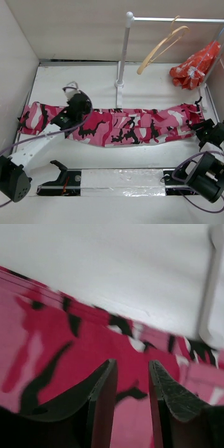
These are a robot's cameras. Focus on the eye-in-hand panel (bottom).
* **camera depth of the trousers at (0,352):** 28.5 centimeters
